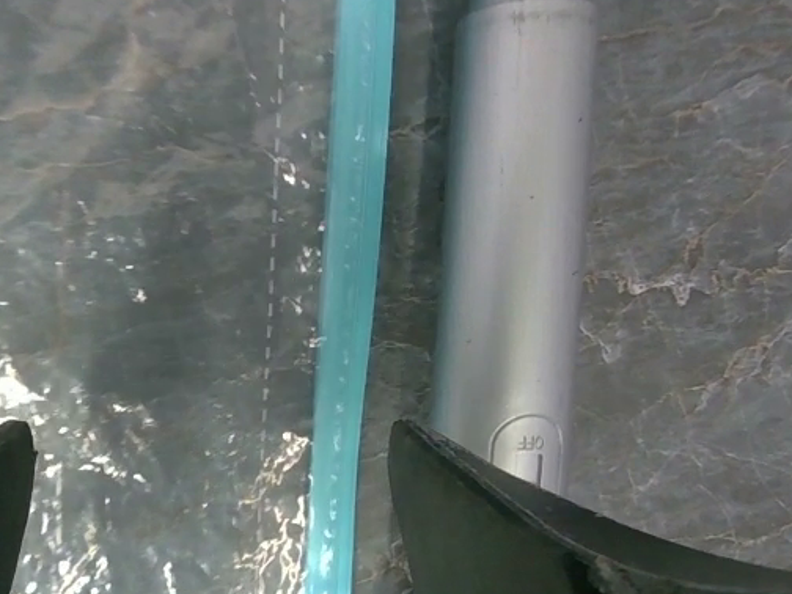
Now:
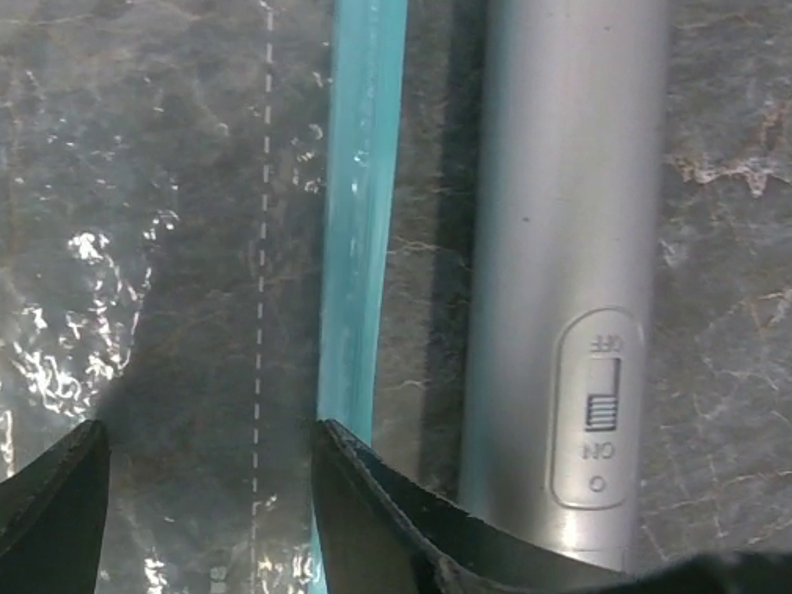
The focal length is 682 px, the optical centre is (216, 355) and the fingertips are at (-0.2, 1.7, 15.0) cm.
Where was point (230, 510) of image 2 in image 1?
[232, 556]
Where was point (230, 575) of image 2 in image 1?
out of view
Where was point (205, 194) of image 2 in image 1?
[215, 300]
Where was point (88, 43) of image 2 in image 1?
[125, 181]
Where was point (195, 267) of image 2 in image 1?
[208, 359]
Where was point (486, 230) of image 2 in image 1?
[441, 342]
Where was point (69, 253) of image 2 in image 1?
[105, 346]
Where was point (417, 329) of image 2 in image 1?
[389, 411]
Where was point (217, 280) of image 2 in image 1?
[225, 370]
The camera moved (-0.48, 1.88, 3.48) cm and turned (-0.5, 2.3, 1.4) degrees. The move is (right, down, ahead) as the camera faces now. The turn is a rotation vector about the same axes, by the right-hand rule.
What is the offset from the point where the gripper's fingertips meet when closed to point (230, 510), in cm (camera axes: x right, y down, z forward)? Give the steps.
Match in image 1: (232, 556)
Lens distortion: small
With the camera's turn undone = (232, 556) rotated by (0.5, -2.3, -1.4) degrees = (209, 549)
Shift in y = 549 − 510 = 39 px
Pixels from centre = 549 − 355 = 194 px
Depth = (focal length × move down − pixels from centre × move ahead) ÷ shift = (682 × 1.88 − 194 × 3.48) ÷ 39 = (1282.16 − 675.12) ÷ 39 = 607.04 ÷ 39 = 15.6 cm
Right of the camera = (x − centre x) × depth ÷ focal length = (230 − 216) × 15.6 ÷ 682 = 0.3 cm
Down from the camera = (y − centre y) × depth ÷ focal length = (510 − 355) × 15.6 ÷ 682 = 3.5 cm
From the fingertips = (right, down, depth) − fingertips = (0.3, 3.5, 15.6) − (-0.2, 1.7, 15.0) = (0.5, 1.8, 0.6) cm
Between the fingers? maybe
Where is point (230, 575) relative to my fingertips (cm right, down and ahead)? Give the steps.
Match in image 1: out of view, so can't triangulate
Estimated depth ≈ 16.3 cm
Right of the camera = (x − centre x) × depth ÷ focal length = (230 − 216) × 16.3 ÷ 682 = 0.3 cm
Down from the camera = (y − centre y) × depth ÷ focal length = (575 − 355) × 16.3 ÷ 682 = 5.3 cm
From the fingertips = (right, down, depth) − fingertips = (0.3, 5.3, 16.3) − (-0.2, 1.7, 15.0) = (0.5, 3.6, 1.3) cm
Between the fingers? no
